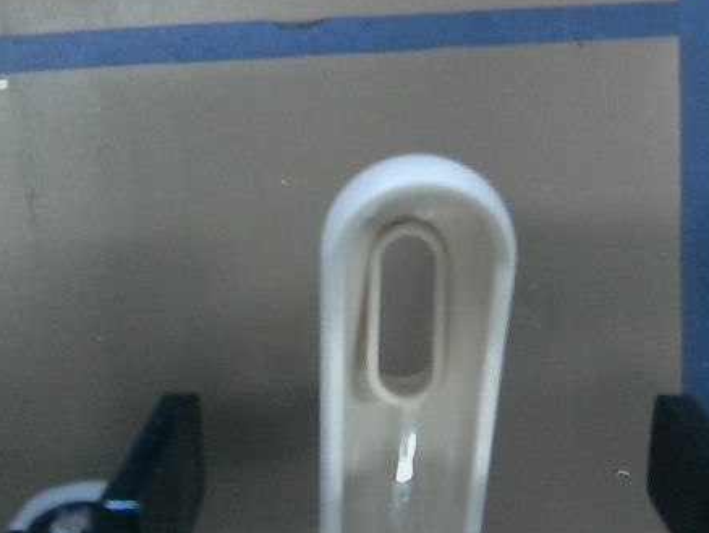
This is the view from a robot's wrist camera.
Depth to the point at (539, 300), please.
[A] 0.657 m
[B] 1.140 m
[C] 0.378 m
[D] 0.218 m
[D] 0.218 m
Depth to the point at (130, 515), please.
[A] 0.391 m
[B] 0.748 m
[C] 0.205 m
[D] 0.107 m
[D] 0.107 m
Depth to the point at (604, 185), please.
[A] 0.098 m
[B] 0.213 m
[B] 0.213 m
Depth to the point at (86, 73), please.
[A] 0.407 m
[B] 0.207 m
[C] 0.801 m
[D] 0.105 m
[B] 0.207 m
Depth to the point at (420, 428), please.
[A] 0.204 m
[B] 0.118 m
[A] 0.204 m
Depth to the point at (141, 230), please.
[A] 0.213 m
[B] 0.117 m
[A] 0.213 m
